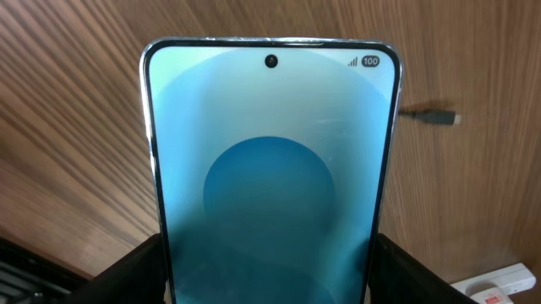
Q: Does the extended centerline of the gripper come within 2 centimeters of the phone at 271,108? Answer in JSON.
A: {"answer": false}
